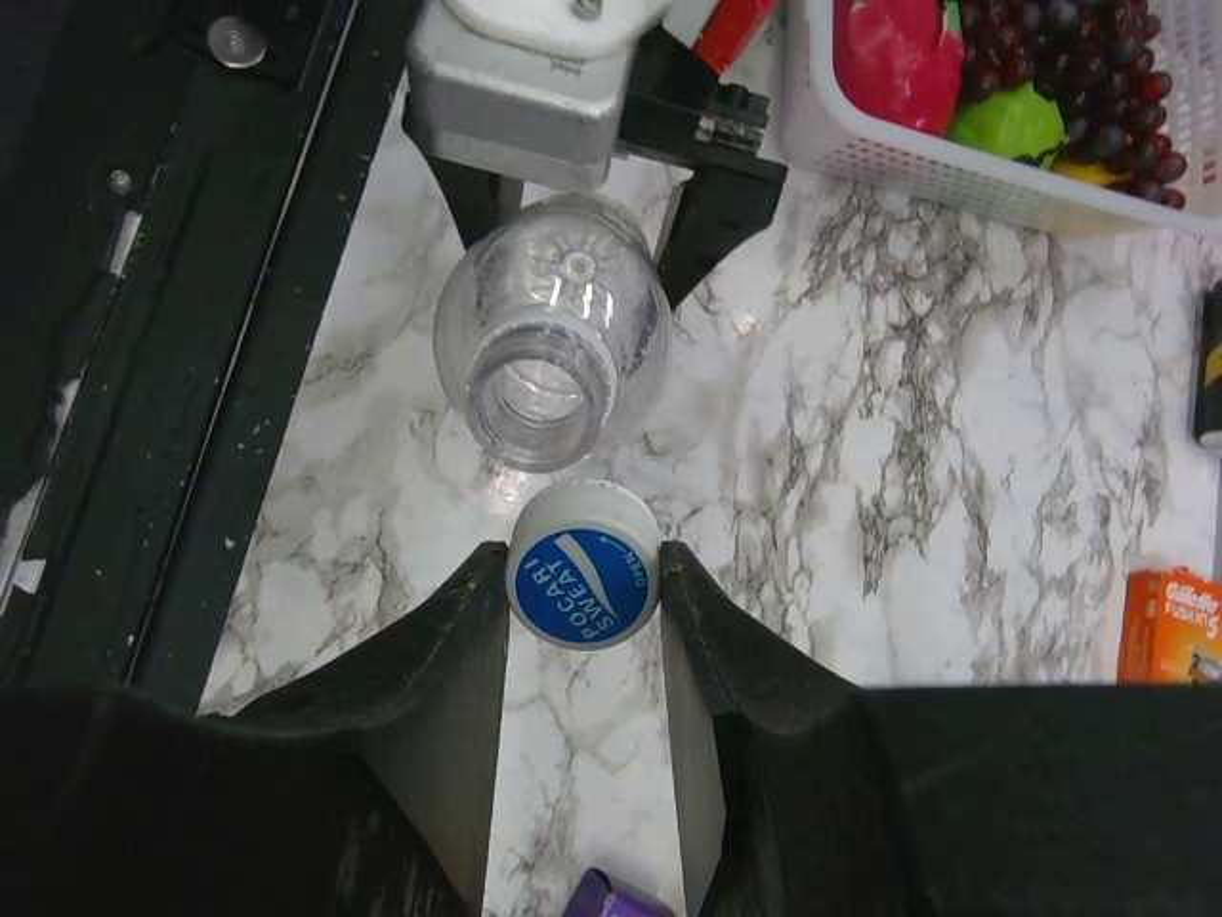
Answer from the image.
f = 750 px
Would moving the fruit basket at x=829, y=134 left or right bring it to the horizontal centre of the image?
Left.

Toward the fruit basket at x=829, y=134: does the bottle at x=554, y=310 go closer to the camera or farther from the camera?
Farther.

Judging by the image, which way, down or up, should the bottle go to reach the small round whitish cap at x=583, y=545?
Down.

